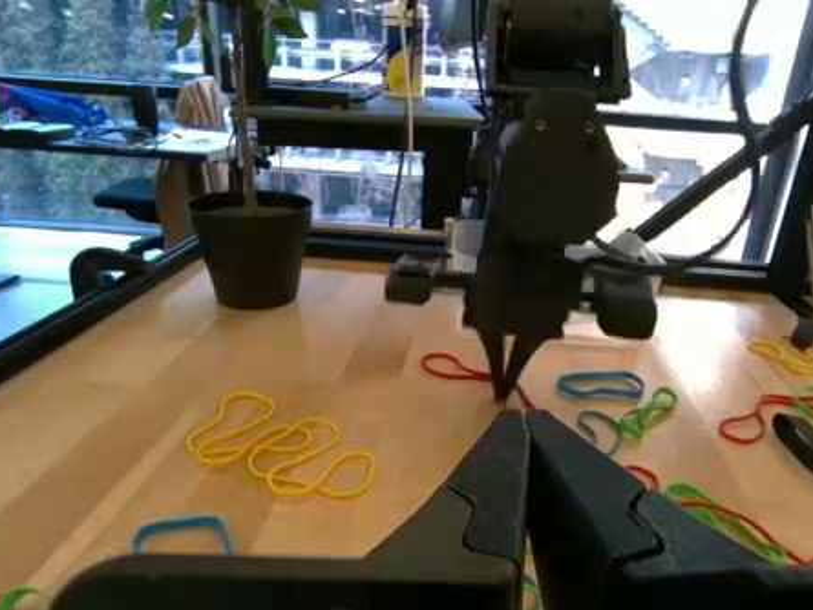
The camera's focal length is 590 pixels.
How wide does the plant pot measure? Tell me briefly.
A grasp on the plant pot requires a jaw opening of about 9.5 cm.
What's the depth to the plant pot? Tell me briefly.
The depth of the plant pot is 54.8 cm.
